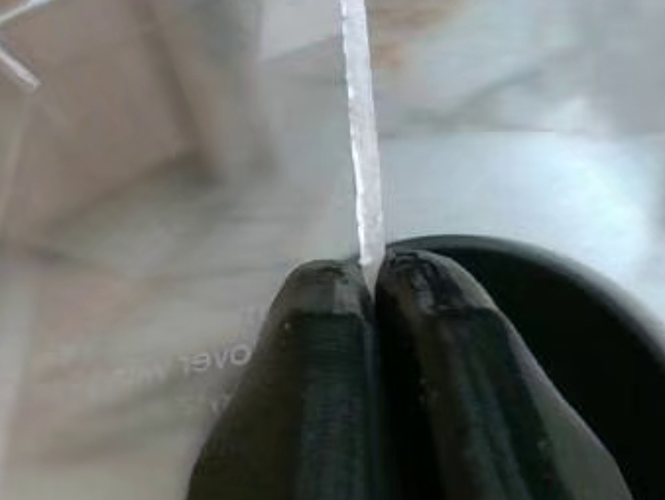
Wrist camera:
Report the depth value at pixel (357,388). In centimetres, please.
6.5
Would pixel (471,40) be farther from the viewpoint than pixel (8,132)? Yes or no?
yes
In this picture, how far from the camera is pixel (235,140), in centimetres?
16.9
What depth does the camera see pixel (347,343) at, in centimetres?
6.9
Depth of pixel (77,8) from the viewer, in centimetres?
17.9
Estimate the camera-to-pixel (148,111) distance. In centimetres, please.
17.9
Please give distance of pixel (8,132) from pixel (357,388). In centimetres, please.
14.3
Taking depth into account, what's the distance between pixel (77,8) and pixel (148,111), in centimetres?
2.9
